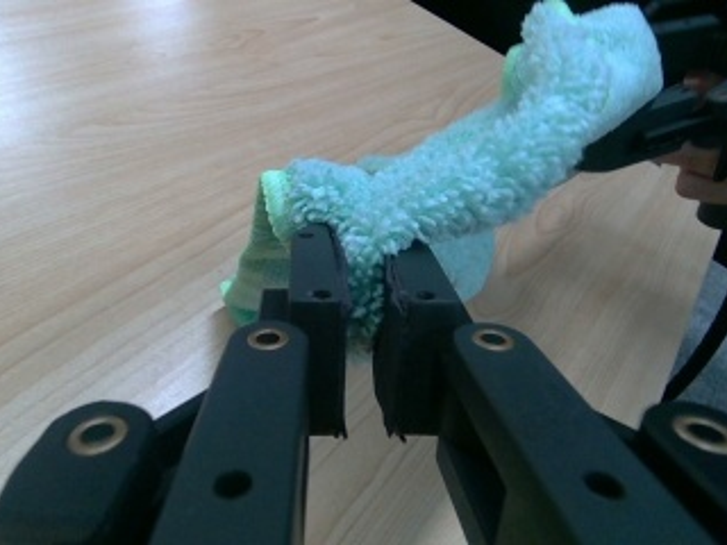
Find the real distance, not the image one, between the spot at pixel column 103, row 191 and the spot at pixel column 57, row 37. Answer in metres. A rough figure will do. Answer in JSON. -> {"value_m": 0.16}
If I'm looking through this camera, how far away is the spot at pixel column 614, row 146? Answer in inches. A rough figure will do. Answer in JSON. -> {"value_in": 8}
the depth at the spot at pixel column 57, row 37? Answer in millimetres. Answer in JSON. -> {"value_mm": 321}
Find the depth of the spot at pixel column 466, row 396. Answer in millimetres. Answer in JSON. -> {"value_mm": 71}
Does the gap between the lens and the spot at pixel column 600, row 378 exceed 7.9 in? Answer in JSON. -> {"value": true}
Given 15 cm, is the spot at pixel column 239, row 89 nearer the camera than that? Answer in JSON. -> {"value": false}
